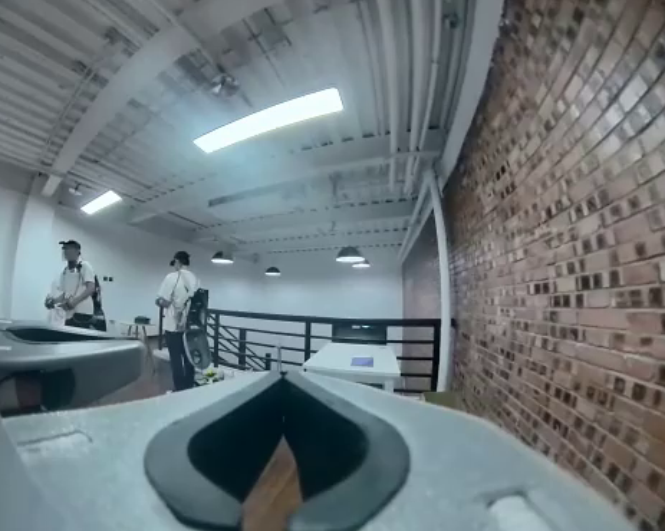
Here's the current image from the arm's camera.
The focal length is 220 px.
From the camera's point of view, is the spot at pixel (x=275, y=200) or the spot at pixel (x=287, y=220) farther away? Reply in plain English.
My answer is the spot at pixel (x=287, y=220).
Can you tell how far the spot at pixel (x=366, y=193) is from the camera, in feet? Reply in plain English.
Close to 12.4 feet.
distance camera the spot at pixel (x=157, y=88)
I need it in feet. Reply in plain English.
The camera is 3.9 feet from the spot at pixel (x=157, y=88).
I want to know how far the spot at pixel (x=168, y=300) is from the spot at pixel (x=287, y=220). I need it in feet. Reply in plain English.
Just about 10.1 feet.
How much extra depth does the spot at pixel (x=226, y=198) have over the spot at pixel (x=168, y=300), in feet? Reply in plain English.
The gap is 4.2 feet.
